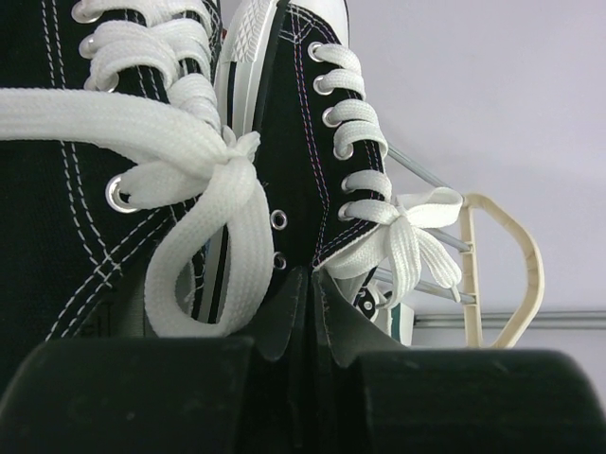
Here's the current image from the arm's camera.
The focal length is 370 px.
Is the x-value of the black sneaker at (72, 243) larger than that of the black-and-white sneaker at (289, 85) in the image? no
If a cursor moved straight across the picture from right to left, would it pass the black sneaker at (72, 243) before the black-and-white sneaker at (289, 85)? no
If something moved straight from the lens to each object at the same pace, which trip, to the black sneaker at (72, 243) or the black-and-white sneaker at (289, 85), would be slower? the black-and-white sneaker
If a gradient fades the image to black at its top edge, which of the black-and-white sneaker at (289, 85) or the black sneaker at (72, 243) would be dimmed more? the black-and-white sneaker
